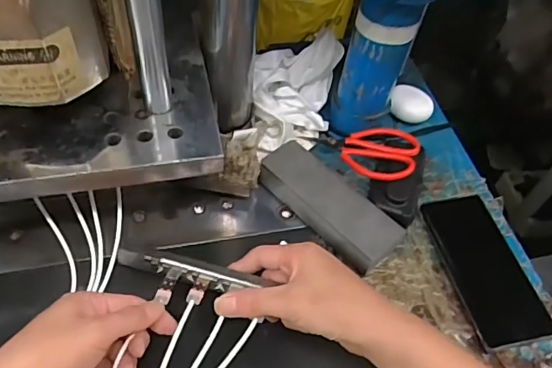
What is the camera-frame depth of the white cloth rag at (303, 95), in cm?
55.1
